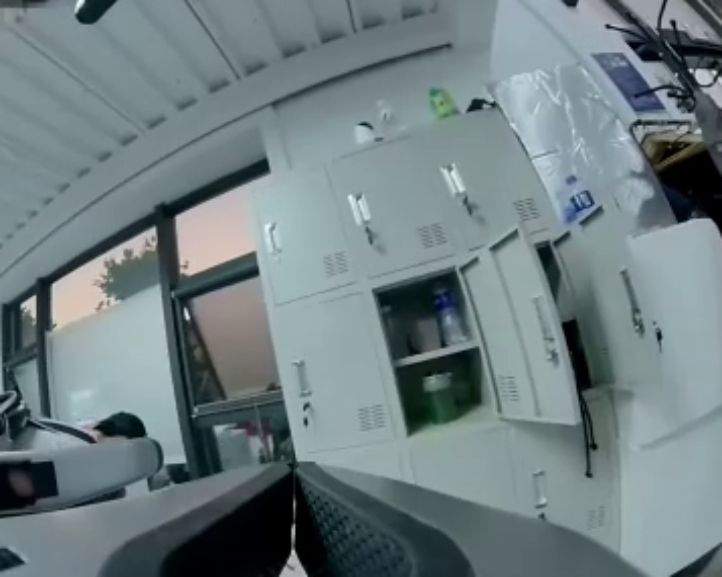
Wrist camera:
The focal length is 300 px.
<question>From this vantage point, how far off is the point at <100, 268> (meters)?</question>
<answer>Close to 1.95 metres.</answer>
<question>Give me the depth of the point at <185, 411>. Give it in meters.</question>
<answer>I'd estimate 1.50 metres.</answer>
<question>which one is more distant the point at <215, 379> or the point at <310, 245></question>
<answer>The point at <215, 379> is further away.</answer>
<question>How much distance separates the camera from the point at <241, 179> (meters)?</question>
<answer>Approximately 1.88 metres.</answer>
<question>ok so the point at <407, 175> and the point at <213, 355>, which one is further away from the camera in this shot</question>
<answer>The point at <213, 355>, by depth.</answer>
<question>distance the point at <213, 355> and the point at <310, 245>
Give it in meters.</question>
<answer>Straight line: 1.20 metres.</answer>
